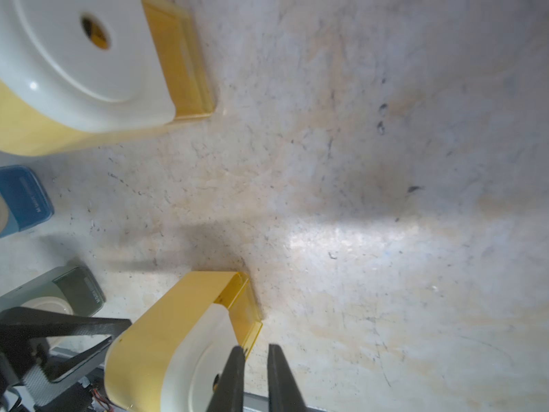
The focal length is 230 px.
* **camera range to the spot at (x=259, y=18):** 0.10 metres.
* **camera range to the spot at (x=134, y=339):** 0.12 metres.
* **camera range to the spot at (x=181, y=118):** 0.11 metres.
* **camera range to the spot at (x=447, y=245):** 0.11 metres.
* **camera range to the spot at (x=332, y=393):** 0.18 metres.
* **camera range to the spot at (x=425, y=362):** 0.14 metres.
